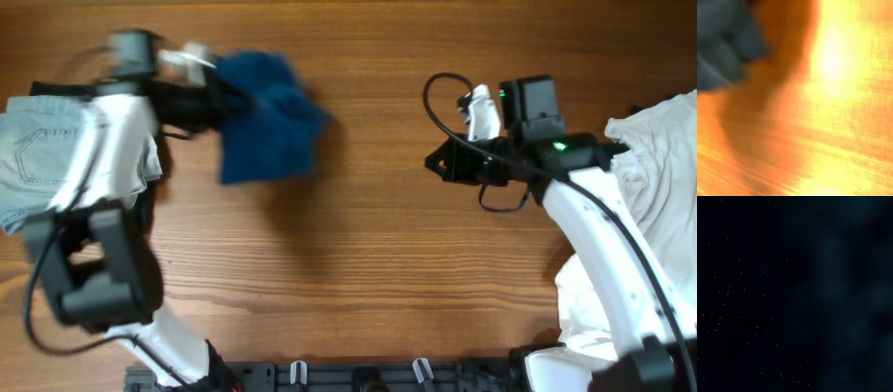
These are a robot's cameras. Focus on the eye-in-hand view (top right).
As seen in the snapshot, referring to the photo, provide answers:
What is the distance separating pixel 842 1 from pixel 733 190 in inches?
11.59

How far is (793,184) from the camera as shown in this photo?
312 millimetres

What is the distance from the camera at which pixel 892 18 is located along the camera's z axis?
0.239 metres

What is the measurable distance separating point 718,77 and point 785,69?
8.4 centimetres

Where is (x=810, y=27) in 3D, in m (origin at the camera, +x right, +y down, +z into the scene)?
(0.018, -0.079, 0.295)

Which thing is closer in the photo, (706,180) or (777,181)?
(777,181)

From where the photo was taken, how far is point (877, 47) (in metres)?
0.248

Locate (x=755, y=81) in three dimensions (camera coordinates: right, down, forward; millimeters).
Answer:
(-51, -21, 350)

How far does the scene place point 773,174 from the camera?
0.333 meters

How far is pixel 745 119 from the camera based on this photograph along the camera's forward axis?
1.192ft

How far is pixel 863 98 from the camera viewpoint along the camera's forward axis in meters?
0.256

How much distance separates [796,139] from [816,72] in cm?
8.3

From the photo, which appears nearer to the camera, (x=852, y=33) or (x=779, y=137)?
(x=852, y=33)

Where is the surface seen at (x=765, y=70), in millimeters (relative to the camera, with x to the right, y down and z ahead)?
(-37, -35, 338)

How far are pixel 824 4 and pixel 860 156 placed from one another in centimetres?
16.6

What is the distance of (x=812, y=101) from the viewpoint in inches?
11.57

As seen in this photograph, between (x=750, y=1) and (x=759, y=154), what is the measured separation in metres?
0.203

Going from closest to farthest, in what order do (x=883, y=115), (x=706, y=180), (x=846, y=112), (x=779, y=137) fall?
(x=883, y=115), (x=846, y=112), (x=779, y=137), (x=706, y=180)

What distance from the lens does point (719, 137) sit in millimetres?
400

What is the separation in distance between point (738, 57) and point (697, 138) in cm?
21.1

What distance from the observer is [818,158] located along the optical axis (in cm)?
28.9

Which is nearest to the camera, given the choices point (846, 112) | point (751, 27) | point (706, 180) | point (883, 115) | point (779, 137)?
point (883, 115)

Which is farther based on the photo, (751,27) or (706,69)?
(751,27)
